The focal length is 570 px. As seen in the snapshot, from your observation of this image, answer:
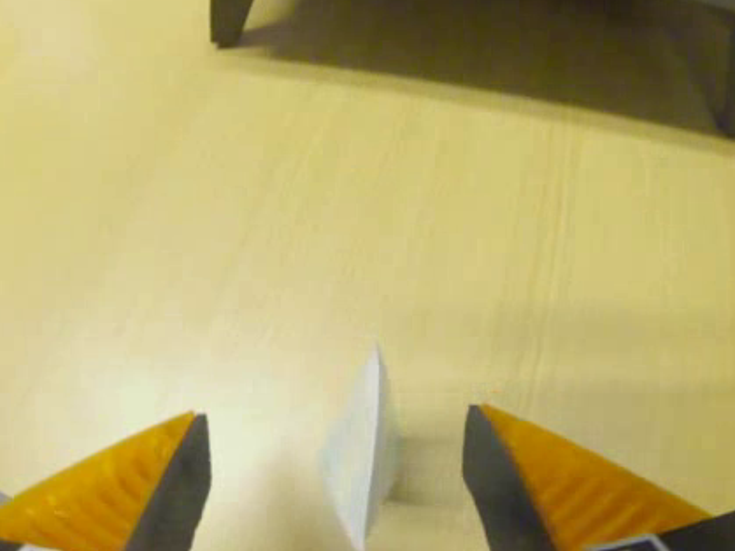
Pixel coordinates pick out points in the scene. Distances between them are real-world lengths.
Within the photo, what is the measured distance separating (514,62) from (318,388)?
23.9cm

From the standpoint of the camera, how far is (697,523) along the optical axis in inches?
3.18

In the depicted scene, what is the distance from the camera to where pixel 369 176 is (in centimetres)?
28.5

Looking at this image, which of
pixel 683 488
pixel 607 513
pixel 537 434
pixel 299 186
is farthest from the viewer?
pixel 299 186

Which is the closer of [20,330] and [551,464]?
[551,464]

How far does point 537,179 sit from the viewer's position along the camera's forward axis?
0.920ft

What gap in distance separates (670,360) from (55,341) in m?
0.295

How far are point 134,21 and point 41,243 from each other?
0.199 meters

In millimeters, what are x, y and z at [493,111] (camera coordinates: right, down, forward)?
(71, -102, 299)

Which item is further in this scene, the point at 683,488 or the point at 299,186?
the point at 299,186

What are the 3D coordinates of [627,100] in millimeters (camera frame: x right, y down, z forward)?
(156, -113, 301)

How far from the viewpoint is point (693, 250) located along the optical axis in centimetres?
26.1

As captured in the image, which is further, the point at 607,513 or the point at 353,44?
the point at 353,44

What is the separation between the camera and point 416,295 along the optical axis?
0.854 ft

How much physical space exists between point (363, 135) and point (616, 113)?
0.485 feet

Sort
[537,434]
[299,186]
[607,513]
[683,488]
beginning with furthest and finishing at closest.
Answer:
[299,186] → [683,488] → [537,434] → [607,513]

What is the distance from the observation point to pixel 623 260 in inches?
10.27

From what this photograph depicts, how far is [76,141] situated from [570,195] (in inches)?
11.15

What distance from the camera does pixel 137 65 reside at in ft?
1.072

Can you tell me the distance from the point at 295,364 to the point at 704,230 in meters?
0.219

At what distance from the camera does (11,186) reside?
0.294 meters

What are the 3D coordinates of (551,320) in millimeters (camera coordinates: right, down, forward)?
(83, 25, 252)

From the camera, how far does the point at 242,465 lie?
0.769ft
